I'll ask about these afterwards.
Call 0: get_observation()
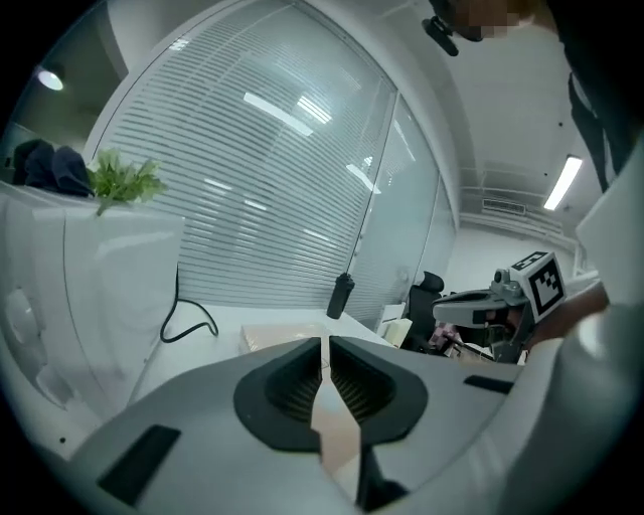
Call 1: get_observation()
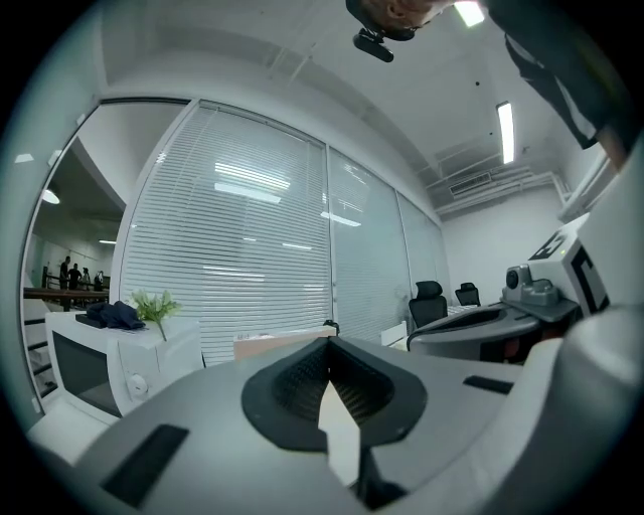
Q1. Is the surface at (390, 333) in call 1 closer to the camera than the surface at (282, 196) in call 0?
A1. Nope

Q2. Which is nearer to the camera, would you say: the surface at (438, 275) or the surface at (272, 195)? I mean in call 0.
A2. The surface at (272, 195)

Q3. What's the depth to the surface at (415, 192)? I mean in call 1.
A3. 225.1 cm

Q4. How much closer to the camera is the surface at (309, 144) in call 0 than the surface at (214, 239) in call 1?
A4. 10.7 cm

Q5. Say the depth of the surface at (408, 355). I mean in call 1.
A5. 7.0 cm

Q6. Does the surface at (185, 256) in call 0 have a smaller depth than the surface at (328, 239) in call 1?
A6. Yep

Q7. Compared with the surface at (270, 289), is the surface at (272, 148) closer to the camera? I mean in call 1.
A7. Nope

